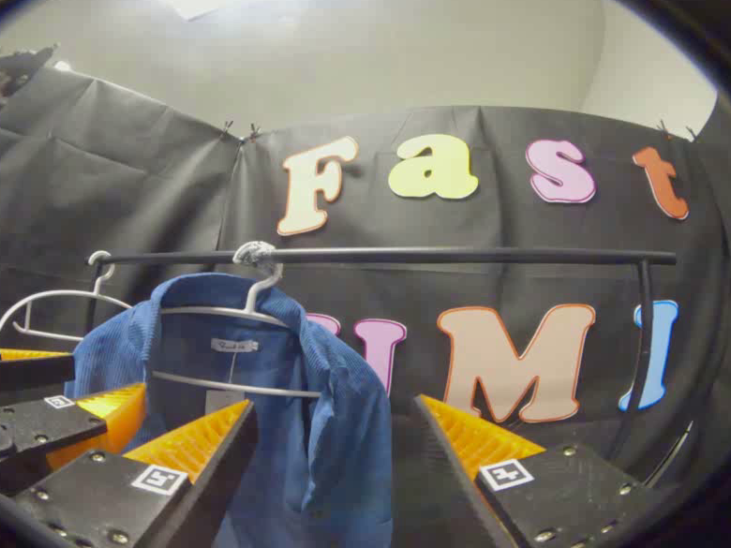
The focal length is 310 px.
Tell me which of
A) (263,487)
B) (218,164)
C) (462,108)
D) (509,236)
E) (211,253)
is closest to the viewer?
(263,487)

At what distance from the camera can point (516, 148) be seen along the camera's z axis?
754 mm

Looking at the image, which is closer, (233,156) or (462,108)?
(462,108)

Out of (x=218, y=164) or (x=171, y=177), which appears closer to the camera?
(x=171, y=177)

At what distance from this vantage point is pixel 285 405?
0.311 metres

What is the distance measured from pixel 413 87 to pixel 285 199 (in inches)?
28.58

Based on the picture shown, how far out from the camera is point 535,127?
30.13 inches

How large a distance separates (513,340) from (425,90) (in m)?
1.047

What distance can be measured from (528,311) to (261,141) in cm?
121.1

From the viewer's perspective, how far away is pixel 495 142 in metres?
0.782

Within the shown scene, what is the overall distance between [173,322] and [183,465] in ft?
0.836

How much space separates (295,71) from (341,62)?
0.668ft

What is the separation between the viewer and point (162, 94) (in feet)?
2.981

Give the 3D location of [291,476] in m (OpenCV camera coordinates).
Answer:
(-0.080, 0.275, 0.272)

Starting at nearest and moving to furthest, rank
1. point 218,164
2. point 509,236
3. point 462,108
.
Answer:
point 509,236 → point 462,108 → point 218,164

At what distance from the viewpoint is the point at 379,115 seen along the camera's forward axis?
96.7 centimetres

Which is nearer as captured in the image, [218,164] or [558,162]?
[558,162]

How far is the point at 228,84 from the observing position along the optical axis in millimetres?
1001

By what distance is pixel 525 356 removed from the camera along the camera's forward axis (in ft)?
1.758

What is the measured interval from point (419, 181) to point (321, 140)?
443 millimetres

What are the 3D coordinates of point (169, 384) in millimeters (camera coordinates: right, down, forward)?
(-203, 133, 245)

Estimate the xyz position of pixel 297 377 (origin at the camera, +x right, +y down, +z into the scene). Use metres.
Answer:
(-0.079, 0.141, 0.330)

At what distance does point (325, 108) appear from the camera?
1.098m
